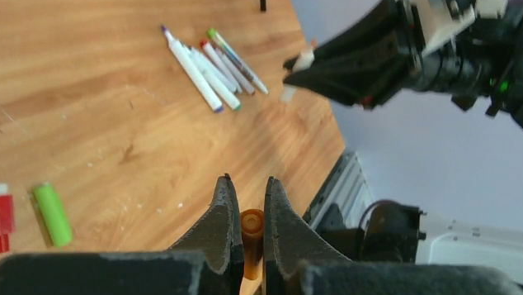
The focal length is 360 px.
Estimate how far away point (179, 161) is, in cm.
35.2
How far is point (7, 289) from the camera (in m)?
0.033
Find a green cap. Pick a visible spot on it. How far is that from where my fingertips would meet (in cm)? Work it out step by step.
Where the fingertips would meet: pixel (254, 185), depth ≈ 14.9 cm
Green cap: pixel (54, 213), depth ≈ 23.3 cm
Ahead = object depth - fingertip depth = 23.3 - 14.9 = 8.4 cm
Right of the fingertips ≈ -13.3 cm
Down from the fingertips ≈ 2.8 cm
Straight-line distance = sqrt(ahead^2 + right^2 + down^2) = sqrt(8.4^2 + (-13.3)^2 + 2.8^2) = 16.0 cm
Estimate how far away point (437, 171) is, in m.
0.749
